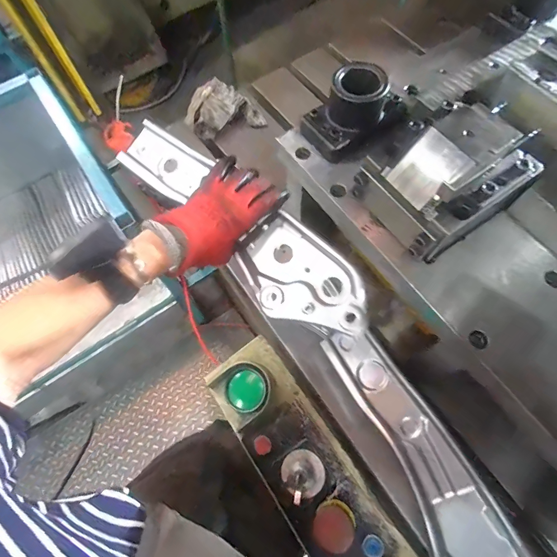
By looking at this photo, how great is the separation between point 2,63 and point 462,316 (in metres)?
2.306

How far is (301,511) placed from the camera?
21.29 inches

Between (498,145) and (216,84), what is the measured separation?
2.137ft

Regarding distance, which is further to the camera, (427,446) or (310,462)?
(310,462)

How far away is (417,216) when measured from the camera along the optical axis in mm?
385

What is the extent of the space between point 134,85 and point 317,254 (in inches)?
104.23

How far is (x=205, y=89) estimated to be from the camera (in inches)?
30.77

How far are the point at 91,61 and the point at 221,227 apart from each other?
248.3 cm

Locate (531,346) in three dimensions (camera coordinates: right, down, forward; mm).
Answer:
(281, 76, 390)

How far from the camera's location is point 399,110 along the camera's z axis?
46.4cm

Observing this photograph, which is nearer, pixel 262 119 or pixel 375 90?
pixel 375 90

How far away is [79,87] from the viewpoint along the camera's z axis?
2.418 ft

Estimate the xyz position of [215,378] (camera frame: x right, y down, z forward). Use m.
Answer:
(-0.108, 0.172, 0.602)

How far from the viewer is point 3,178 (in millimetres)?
1188

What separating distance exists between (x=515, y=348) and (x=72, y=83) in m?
0.900

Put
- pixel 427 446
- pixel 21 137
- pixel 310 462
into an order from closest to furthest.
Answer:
1. pixel 427 446
2. pixel 310 462
3. pixel 21 137

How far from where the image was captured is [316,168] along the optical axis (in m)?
0.474

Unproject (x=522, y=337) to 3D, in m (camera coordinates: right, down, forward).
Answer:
(0.277, 0.067, 0.399)

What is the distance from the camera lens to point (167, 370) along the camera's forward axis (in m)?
1.370

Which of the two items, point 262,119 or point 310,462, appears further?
point 262,119

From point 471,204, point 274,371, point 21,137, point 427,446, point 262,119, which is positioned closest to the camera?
point 471,204

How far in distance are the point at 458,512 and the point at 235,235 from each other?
17.58 inches

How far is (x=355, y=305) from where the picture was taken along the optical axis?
0.412m
